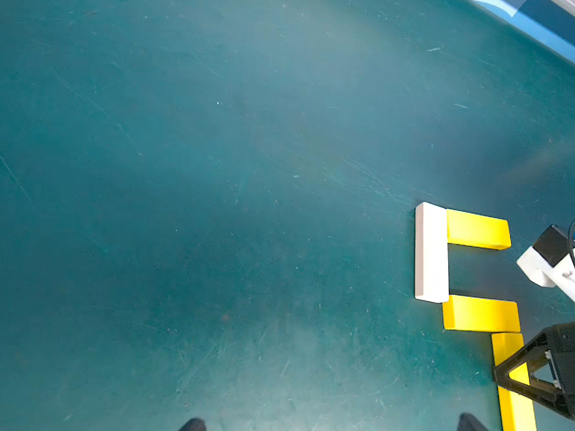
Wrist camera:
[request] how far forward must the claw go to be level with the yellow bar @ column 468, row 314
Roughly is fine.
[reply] Approx. 0.16 m.
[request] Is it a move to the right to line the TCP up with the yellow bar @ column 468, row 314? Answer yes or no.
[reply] Yes.
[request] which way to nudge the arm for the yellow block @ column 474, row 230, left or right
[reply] Right.
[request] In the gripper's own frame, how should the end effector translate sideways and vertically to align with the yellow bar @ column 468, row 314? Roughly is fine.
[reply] Right: 0.12 m and down: 0.10 m.
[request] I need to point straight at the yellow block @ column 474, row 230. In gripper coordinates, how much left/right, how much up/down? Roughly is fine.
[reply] Right: 0.14 m and down: 0.05 m.
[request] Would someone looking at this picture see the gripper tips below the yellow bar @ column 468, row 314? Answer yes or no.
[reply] Yes.
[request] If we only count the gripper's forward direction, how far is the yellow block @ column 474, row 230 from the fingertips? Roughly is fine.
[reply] Approx. 0.21 m.
